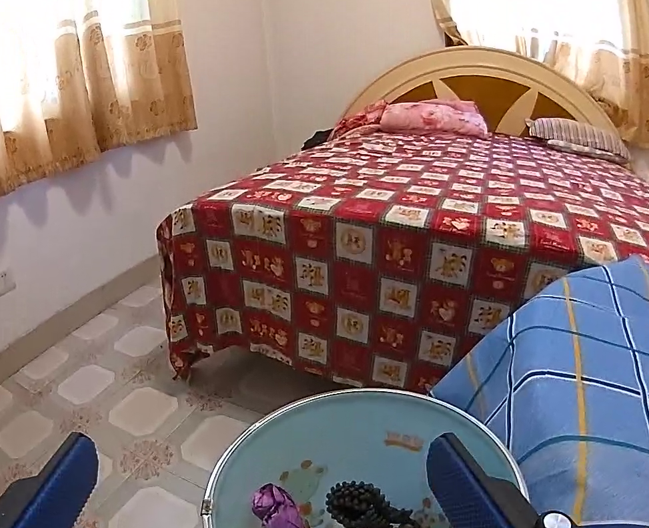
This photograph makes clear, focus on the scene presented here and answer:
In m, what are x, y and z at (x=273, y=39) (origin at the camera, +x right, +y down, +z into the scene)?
(-0.309, -1.678, 2.722)

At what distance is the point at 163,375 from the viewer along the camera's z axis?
127.6cm

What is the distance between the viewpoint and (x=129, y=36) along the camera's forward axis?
158.5 centimetres

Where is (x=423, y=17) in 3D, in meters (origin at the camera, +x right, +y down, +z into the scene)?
(0.704, -1.634, 2.310)

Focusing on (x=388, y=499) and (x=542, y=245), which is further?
(x=542, y=245)

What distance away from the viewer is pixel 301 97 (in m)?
2.841

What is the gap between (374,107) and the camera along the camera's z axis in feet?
8.071

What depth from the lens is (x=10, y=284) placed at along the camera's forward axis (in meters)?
1.246

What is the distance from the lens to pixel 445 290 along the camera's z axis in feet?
2.628

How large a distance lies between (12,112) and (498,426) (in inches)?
64.63

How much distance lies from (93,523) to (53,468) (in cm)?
99.8

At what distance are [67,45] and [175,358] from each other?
4.273 feet

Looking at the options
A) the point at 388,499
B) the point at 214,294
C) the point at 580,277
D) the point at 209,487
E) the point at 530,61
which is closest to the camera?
the point at 209,487

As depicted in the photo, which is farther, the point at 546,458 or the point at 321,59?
the point at 321,59

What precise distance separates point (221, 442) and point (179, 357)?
33.6cm

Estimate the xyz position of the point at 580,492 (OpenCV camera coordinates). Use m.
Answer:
(0.183, 0.143, 0.209)

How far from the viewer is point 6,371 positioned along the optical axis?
48.07 inches

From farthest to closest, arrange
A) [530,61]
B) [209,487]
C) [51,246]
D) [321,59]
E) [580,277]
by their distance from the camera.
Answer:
[321,59]
[530,61]
[51,246]
[580,277]
[209,487]

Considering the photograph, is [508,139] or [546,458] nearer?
[546,458]

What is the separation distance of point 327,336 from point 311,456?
0.620m

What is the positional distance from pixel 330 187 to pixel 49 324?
4.257 feet

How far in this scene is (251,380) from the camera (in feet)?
4.107

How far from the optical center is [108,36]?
1453 millimetres
